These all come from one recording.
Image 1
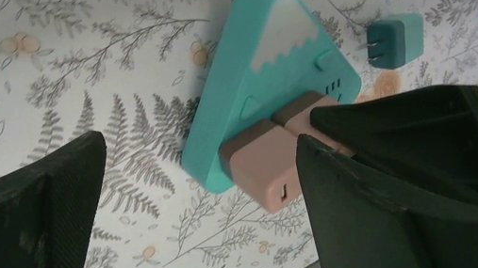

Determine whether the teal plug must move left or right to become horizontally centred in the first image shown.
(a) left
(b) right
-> a
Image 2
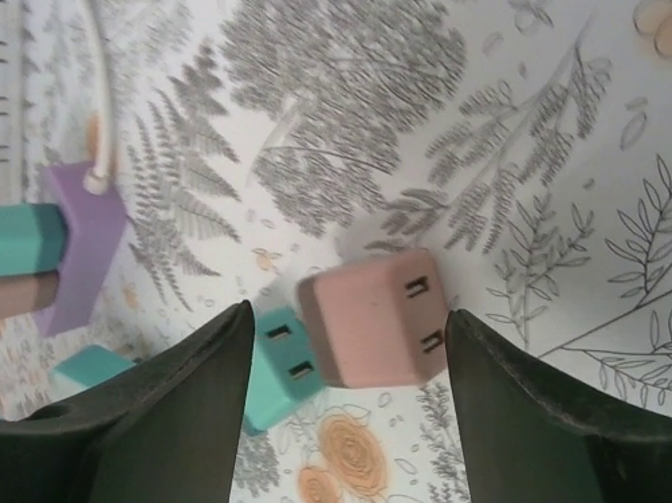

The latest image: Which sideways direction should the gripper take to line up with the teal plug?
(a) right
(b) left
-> b
